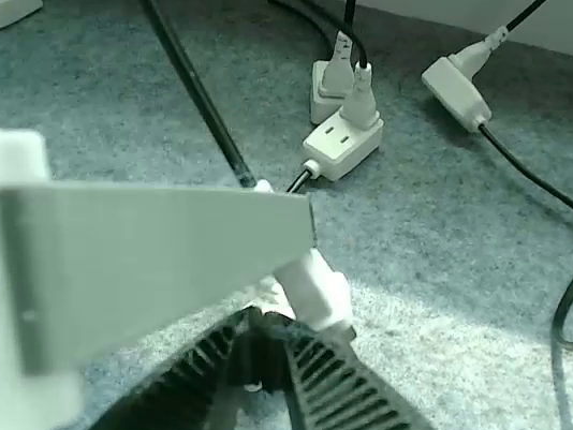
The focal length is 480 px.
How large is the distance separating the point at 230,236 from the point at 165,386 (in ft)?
0.113

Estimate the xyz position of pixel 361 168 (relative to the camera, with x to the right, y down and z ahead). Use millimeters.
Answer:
(46, -29, 297)

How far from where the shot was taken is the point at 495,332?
0.226 m

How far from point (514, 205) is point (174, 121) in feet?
0.714

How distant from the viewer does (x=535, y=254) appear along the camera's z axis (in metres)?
0.258

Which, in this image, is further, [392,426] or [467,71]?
[467,71]

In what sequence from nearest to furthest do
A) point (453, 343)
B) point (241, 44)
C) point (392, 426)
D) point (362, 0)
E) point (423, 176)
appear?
point (392, 426) → point (453, 343) → point (423, 176) → point (241, 44) → point (362, 0)

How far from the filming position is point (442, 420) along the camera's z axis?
198mm

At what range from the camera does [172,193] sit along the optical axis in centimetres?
6.9

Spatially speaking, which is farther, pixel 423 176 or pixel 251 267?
pixel 423 176

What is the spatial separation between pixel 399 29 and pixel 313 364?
0.371m

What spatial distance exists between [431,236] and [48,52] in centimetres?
30.4

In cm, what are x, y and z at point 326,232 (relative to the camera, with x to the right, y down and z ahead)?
(2.2, 0.9, 26.3)

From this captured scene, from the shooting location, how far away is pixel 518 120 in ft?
1.096

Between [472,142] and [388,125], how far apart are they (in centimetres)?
5.6

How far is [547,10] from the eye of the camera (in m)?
0.377

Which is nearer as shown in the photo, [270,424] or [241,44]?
[270,424]

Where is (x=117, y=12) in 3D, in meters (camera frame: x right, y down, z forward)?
(-0.138, -0.166, 0.406)

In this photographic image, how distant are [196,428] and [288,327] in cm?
3.6

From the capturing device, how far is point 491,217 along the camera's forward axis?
27.5cm

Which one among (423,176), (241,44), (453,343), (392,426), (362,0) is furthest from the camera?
(362,0)

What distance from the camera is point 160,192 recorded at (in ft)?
0.218

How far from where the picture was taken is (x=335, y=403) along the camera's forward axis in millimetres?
89
